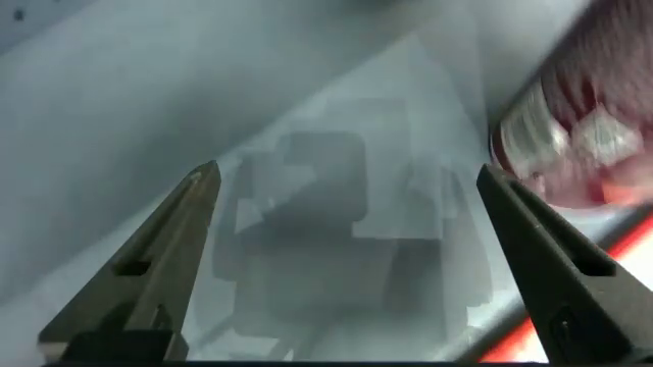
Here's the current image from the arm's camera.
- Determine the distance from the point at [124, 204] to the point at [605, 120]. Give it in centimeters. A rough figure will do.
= 20
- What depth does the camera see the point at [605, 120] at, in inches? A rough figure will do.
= 4
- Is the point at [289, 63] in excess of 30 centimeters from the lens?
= no
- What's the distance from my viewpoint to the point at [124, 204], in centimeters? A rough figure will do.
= 17
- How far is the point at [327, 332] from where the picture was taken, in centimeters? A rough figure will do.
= 14
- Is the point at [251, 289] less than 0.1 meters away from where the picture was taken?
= no
